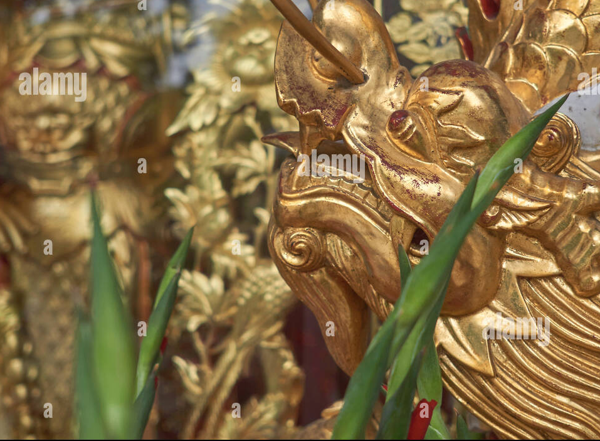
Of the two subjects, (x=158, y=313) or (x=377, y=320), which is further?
(x=377, y=320)

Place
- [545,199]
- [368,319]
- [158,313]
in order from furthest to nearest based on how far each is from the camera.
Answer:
[368,319] > [545,199] > [158,313]

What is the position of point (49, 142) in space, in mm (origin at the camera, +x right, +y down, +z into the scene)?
(-405, -126, 1249)

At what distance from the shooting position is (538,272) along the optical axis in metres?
0.66

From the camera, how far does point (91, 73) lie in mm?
1251

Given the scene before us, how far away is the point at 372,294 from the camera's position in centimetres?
70

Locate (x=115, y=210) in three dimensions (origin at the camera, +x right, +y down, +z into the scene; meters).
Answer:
(-0.30, -0.02, 1.26)

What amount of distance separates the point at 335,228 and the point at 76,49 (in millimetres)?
744

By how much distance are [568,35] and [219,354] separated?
765mm

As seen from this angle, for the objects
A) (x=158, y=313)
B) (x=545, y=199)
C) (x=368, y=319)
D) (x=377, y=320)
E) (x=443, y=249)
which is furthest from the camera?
(x=377, y=320)

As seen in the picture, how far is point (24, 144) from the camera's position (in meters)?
1.25

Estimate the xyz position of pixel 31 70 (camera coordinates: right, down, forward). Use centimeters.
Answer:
(-43, -24, 124)

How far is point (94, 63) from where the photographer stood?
125 centimetres

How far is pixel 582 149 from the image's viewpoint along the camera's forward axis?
0.69 meters

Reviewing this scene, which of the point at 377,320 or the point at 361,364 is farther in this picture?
the point at 377,320

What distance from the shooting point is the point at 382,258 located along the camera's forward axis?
67 cm

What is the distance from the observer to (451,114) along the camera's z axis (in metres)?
0.64

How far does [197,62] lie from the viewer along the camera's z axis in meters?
1.25

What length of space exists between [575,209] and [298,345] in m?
0.67

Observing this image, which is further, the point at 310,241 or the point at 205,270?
the point at 205,270

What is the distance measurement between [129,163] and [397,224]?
709 mm

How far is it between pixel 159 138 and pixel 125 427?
100 cm

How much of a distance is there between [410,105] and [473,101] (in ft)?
0.19
